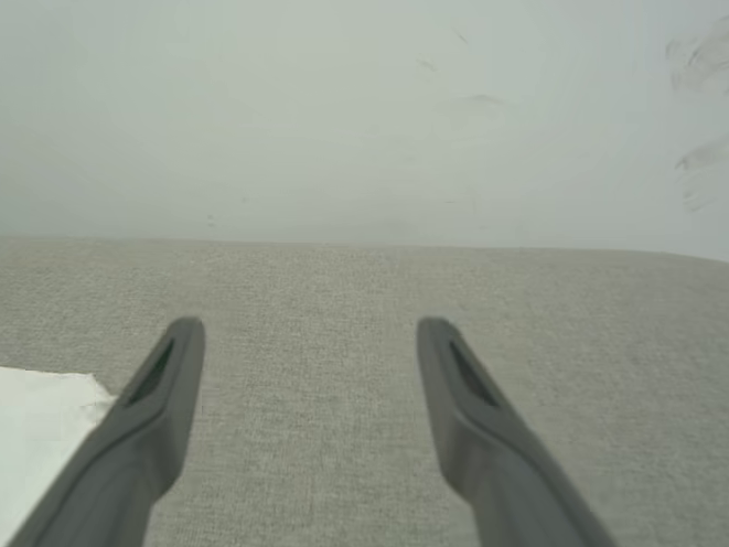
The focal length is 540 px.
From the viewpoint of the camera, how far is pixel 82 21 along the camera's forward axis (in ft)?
1.53

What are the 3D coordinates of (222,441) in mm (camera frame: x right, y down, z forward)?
(-61, 72, 221)

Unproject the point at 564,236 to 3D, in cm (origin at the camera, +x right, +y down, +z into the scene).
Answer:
(20.0, -3.7, 57.2)

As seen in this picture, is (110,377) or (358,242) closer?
(110,377)

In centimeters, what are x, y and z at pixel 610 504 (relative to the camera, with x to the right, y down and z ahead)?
(9.6, 9.0, 21.5)

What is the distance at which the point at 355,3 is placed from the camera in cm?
46.7

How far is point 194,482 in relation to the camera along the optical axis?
203 mm

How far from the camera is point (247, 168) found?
0.54 meters

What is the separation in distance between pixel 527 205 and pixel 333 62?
234mm

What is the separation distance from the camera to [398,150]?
529 millimetres

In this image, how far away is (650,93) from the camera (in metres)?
0.51

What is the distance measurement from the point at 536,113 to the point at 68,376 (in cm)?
44.5

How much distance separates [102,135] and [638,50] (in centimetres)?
49.4

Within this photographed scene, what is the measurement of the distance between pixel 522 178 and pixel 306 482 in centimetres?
41.5

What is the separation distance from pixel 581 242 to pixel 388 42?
0.28 m

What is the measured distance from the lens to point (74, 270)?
1.146ft

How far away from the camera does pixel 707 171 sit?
54.0 cm

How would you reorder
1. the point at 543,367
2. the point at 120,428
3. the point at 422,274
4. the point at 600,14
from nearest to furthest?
the point at 120,428 → the point at 543,367 → the point at 422,274 → the point at 600,14

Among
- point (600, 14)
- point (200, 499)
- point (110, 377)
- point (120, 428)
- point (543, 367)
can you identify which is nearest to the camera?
point (120, 428)

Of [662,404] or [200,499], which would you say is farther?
[662,404]

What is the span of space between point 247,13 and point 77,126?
7.96 inches

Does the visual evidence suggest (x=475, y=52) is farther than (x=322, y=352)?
Yes

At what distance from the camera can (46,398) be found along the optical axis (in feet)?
0.76
